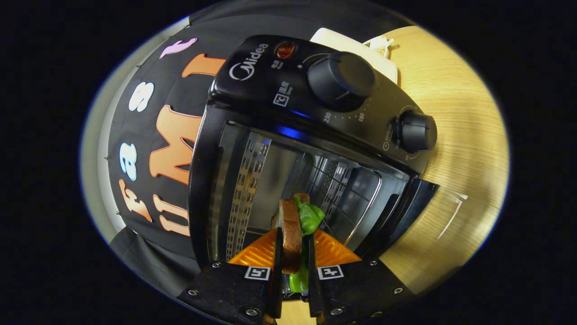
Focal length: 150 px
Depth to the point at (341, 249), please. The camera is 9.1 cm from the point at (341, 249).
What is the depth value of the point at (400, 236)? Roughly 11.1 cm.
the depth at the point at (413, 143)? I'd estimate 7.8 cm.
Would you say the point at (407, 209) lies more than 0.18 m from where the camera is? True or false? False.
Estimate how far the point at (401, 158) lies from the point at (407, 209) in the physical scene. Roughly 6.3 cm.
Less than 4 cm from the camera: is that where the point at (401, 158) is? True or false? False.
